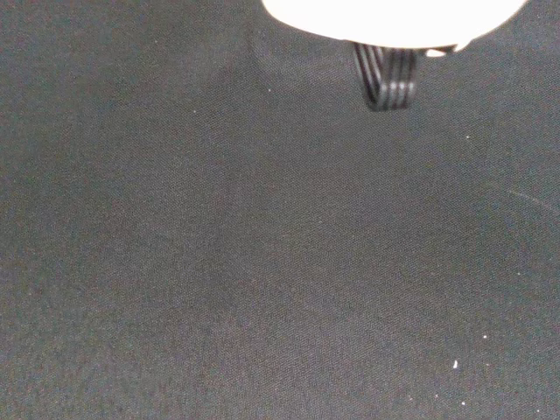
<question>Is the gap between the camera and the point at (423, 174) smaller than 14 cm? Reply YES or NO.</question>
<answer>NO.</answer>
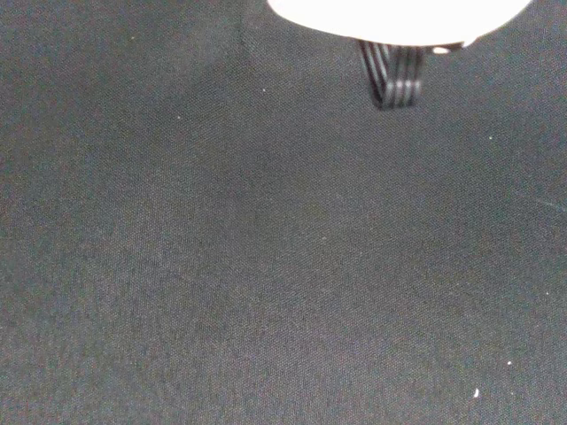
<question>Is the gap between the camera and the point at (154, 383) smaller than 9 cm? Reply YES or NO.</question>
<answer>NO.</answer>
